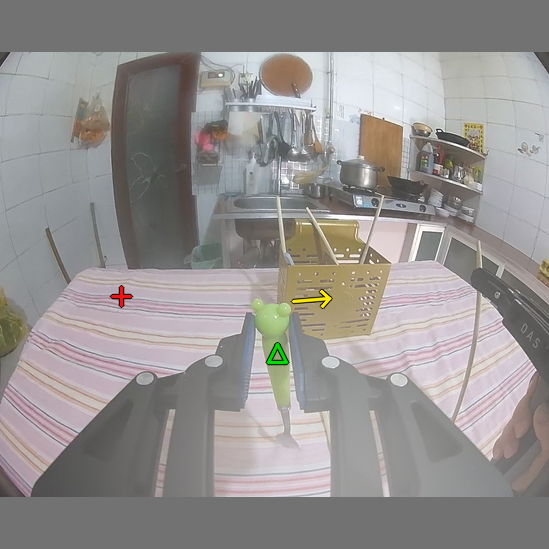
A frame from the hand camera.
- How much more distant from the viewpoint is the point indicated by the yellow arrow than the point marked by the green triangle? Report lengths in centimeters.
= 17.9
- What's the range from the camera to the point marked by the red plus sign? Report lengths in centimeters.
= 37.3
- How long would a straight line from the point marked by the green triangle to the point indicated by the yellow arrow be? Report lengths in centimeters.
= 19.3
